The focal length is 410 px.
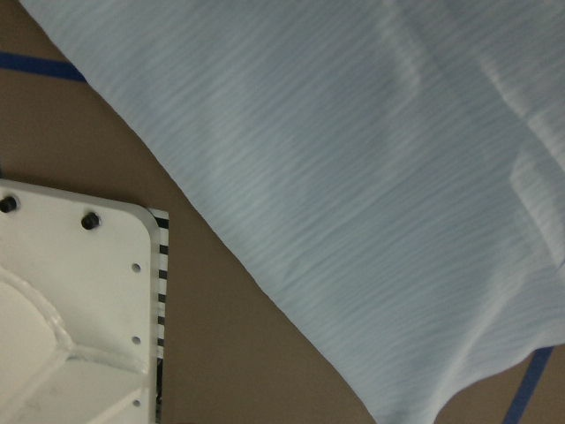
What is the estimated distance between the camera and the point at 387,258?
203mm

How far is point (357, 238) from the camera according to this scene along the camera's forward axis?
201mm

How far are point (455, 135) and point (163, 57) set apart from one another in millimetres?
134

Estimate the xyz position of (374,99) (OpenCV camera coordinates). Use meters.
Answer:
(0.040, -0.049, 0.178)

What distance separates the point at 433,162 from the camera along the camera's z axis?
0.19 m

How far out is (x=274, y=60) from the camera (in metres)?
0.18

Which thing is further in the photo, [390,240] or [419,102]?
[390,240]

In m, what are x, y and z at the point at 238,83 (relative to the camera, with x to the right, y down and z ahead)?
(-0.020, -0.056, 0.181)

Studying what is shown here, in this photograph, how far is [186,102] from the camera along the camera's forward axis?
187 mm

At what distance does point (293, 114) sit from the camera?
183 mm

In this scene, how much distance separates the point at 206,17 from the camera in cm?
17.4

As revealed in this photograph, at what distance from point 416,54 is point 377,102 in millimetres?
25

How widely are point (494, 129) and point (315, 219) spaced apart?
89 millimetres

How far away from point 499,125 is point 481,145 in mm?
11

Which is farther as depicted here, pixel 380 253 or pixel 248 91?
pixel 380 253

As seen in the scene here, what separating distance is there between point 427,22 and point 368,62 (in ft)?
0.09

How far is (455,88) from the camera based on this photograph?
176 mm

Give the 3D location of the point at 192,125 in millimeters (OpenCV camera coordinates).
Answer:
(-42, -40, 190)

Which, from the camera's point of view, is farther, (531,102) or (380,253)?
(380,253)

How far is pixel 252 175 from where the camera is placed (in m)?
0.19

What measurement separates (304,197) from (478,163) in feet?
0.26
